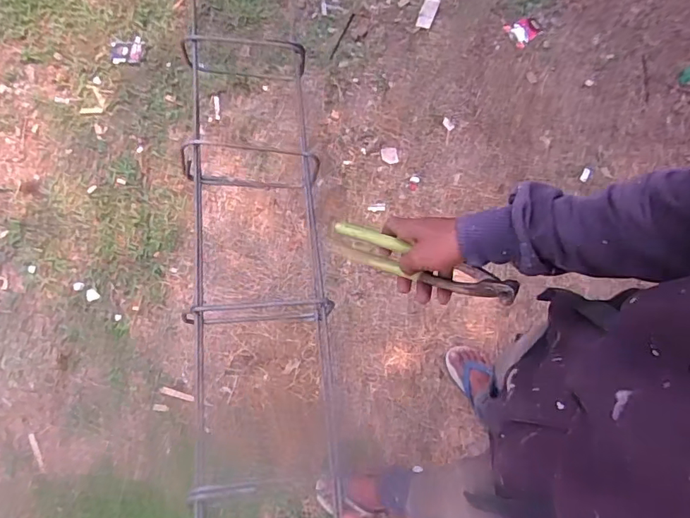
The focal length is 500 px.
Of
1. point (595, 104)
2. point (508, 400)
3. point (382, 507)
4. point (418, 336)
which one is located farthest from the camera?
point (595, 104)

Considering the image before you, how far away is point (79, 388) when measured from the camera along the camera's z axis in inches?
54.89

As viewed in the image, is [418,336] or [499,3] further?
[499,3]

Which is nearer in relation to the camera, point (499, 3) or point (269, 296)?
point (269, 296)

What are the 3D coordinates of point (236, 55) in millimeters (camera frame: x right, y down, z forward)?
(-339, -637, 1576)

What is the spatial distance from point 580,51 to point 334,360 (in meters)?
1.255

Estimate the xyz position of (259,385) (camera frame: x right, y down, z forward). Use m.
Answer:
(-0.227, 0.335, 1.331)

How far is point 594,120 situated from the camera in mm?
1553

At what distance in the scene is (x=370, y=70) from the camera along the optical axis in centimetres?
160.9

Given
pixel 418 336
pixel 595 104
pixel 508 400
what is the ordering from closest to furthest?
1. pixel 508 400
2. pixel 418 336
3. pixel 595 104

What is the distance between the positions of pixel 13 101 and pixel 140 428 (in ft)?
3.767

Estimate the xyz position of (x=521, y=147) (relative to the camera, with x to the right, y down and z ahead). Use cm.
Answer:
(53.8, -34.0, 153.9)

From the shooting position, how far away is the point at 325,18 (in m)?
1.651

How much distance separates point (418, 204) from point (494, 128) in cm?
34.6

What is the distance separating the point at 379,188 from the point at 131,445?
0.992 m

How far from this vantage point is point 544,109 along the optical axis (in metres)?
1.568

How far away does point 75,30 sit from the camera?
5.624 ft

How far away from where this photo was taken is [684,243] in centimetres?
40.9

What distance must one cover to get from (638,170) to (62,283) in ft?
5.827

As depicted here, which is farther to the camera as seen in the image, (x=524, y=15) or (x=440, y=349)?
(x=524, y=15)

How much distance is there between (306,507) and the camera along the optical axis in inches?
50.75

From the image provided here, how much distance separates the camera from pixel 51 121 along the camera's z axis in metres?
1.623

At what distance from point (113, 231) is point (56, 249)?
17.0cm
